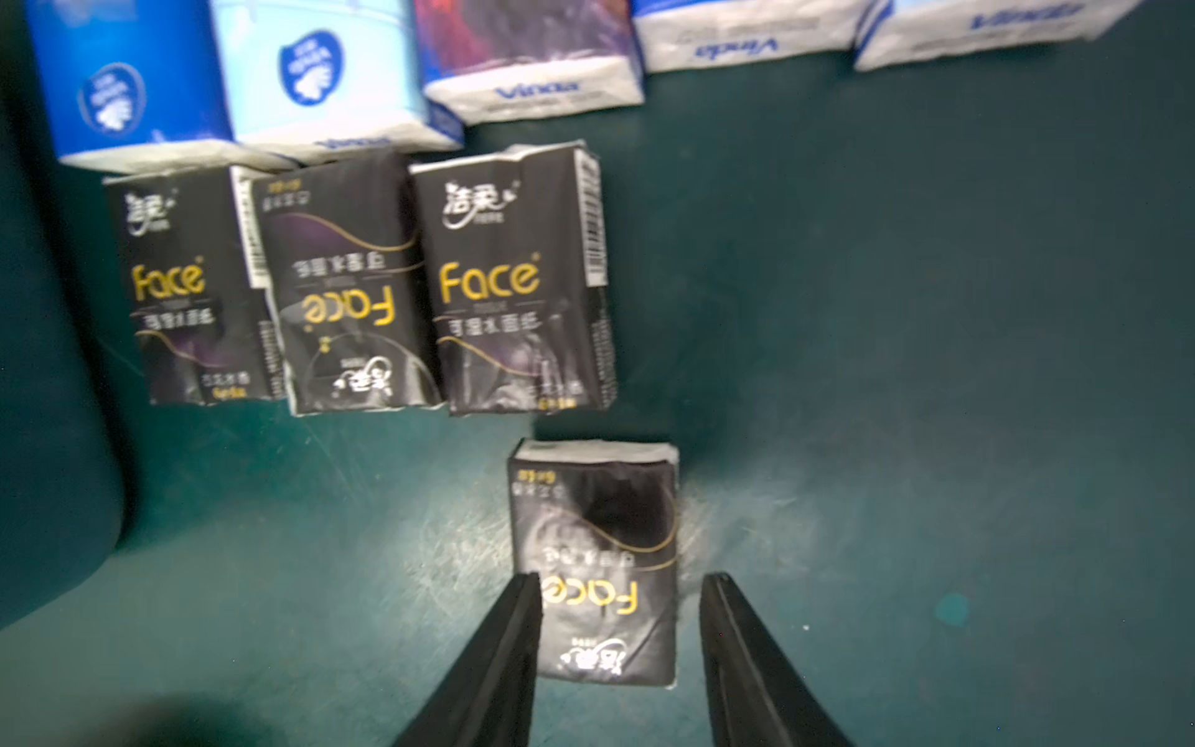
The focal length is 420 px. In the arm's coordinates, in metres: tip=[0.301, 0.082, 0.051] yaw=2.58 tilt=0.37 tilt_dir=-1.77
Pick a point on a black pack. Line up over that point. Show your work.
Black pack: pixel (512, 206)
Where the gripper would land: (614, 561)
Error right in the image ≈ -0.026 m
Error up in the image ≈ 0.086 m
Image right, in the arm's axes = (cos(yaw), sin(yaw)) = (cos(2.58), sin(2.58)) = (-0.846, 0.533)
Image up, in the arm's axes = (-sin(yaw), cos(yaw)) = (-0.533, -0.846)
Move = error right × image right + error up × image up = -0.026 × (-0.846, 0.533) + 0.086 × (-0.533, -0.846) = (-0.024, -0.087) m
Target = tip + move = (0.301, 0.082) + (-0.024, -0.087) = (0.277, -0.005) m
Distance to move = √((-0.024)² + (-0.087)²) = 0.090 m
Already lined up (within 0.02 m)? 0.090 ≥ 0.02, so no
